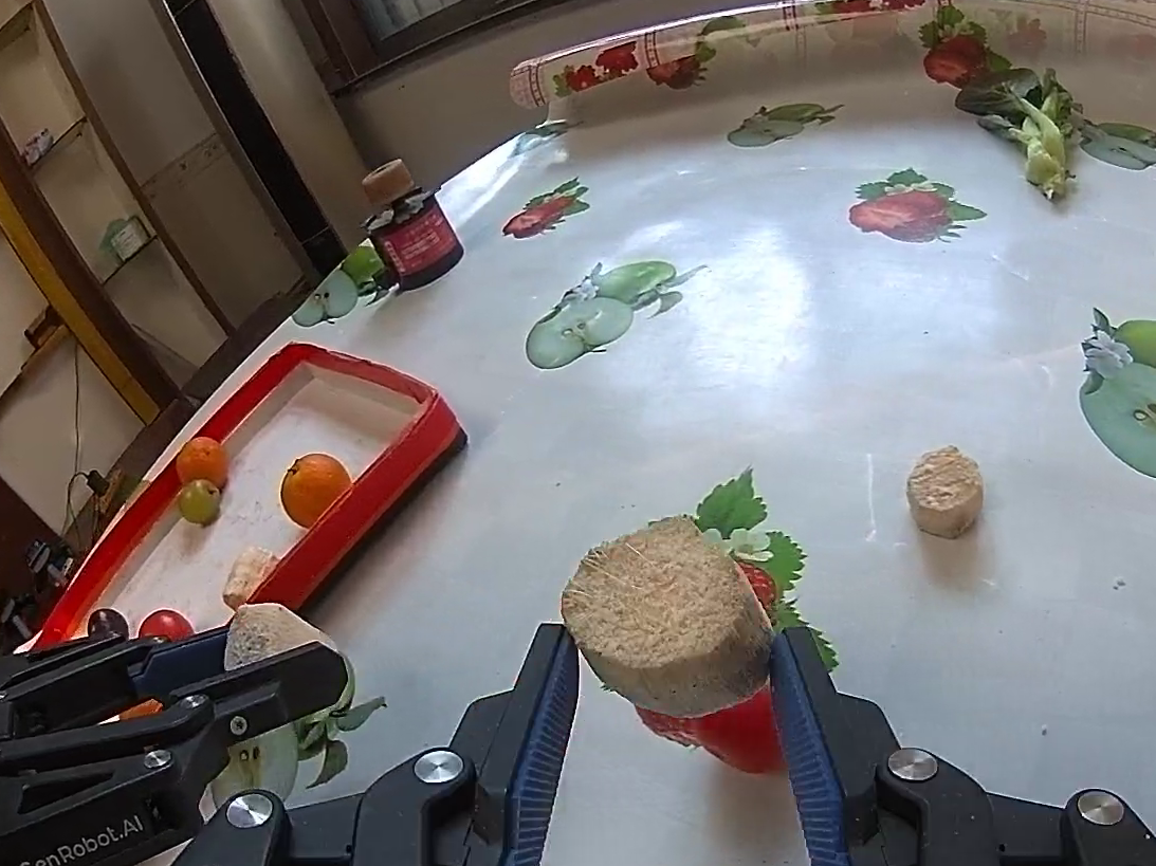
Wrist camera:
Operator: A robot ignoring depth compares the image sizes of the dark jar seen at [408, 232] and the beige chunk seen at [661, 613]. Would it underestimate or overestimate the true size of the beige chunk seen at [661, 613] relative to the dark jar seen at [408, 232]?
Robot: overestimate
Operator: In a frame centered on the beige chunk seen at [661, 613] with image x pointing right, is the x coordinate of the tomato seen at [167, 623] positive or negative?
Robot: negative
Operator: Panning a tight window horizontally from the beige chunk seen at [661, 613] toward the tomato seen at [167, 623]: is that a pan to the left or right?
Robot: left
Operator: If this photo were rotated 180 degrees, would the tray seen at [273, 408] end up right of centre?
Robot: yes
